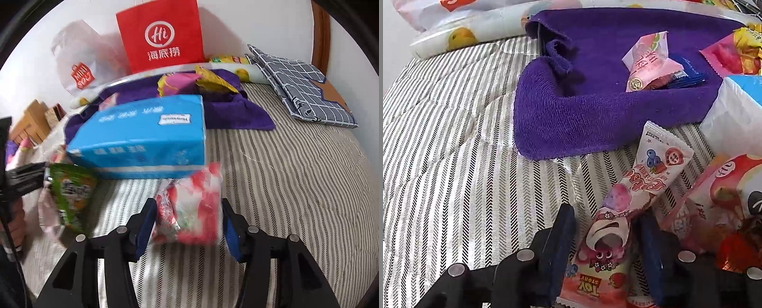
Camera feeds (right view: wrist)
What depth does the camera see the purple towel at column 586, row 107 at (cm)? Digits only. 13.3
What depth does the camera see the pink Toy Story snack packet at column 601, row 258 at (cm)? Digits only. 9.7
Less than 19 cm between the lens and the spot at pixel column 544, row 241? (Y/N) Y
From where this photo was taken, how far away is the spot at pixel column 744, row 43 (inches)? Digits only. 6.8
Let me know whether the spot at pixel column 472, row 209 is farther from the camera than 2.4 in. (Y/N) Y
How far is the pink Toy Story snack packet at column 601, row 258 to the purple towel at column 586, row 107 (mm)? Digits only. 83
